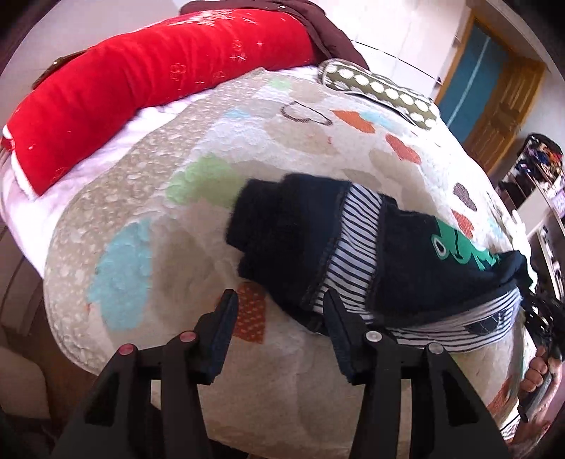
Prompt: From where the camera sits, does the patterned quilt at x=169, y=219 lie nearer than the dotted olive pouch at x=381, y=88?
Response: yes

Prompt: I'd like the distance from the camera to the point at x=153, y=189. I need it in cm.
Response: 20.0 centimeters

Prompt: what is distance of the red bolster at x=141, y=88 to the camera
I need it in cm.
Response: 23.6 centimeters

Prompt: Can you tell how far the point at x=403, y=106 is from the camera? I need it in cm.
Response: 49.6 centimeters

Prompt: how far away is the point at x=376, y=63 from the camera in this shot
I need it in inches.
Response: 51.8 inches

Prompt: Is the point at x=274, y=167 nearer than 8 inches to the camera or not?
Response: no

